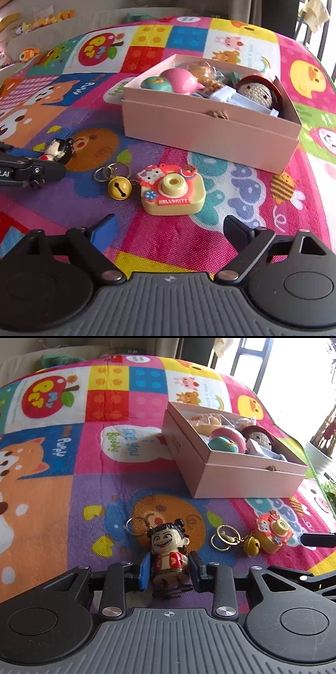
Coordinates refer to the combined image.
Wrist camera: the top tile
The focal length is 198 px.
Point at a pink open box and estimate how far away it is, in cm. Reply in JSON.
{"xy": [209, 130], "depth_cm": 19.9}
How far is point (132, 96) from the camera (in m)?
0.201
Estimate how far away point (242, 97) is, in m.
0.217
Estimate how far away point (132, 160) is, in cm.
21.5
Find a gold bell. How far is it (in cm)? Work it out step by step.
Location: (120, 188)
Edges: (107, 188), (132, 188)
Span in pixels = 132 - 107 = 25 px
True span ~ 2.2 cm
Distance = focal length * true span / span in pixels = 198 * 2.2 / 25 = 17.4 cm
